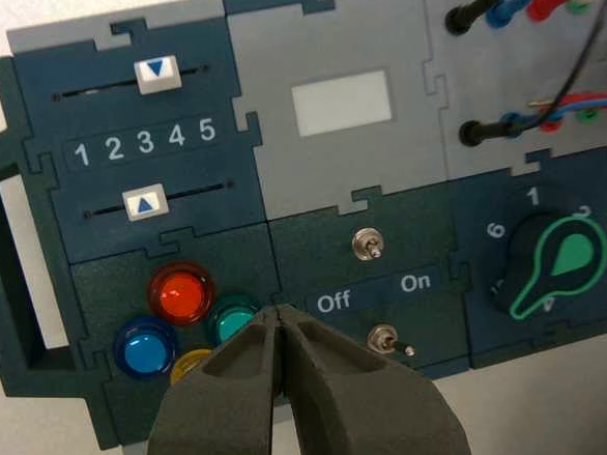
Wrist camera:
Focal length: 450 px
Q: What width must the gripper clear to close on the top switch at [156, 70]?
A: 1.9 centimeters
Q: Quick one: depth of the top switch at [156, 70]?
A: 19.7 centimeters
